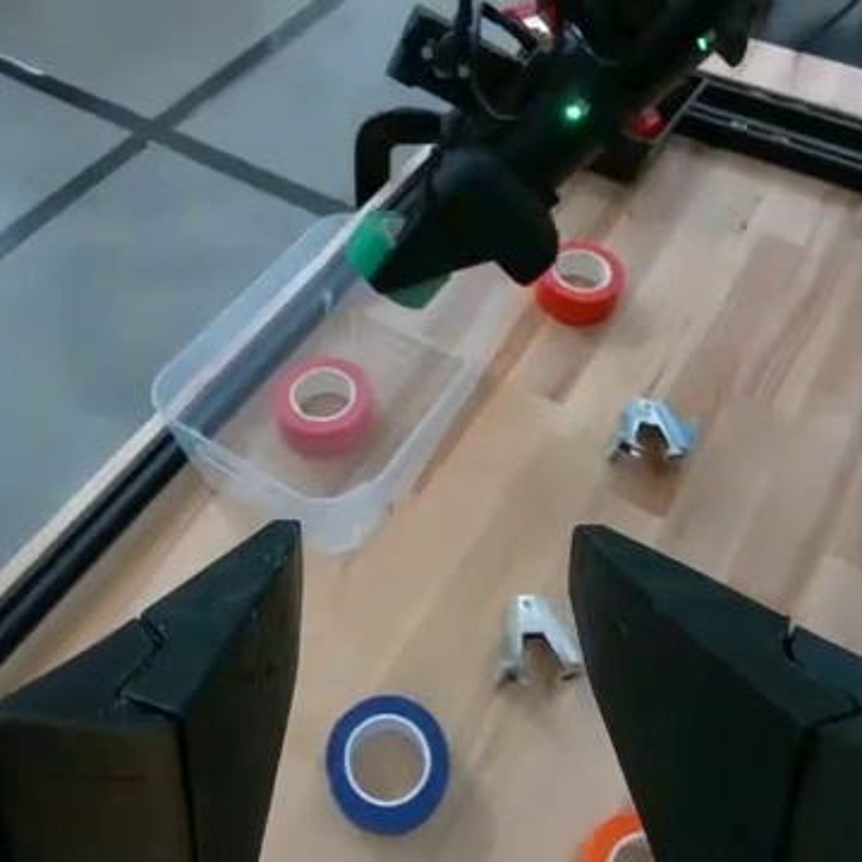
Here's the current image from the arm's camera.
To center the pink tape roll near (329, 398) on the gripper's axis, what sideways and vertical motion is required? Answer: left 4 centimetres, down 10 centimetres
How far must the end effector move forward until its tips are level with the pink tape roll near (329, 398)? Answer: 39 centimetres
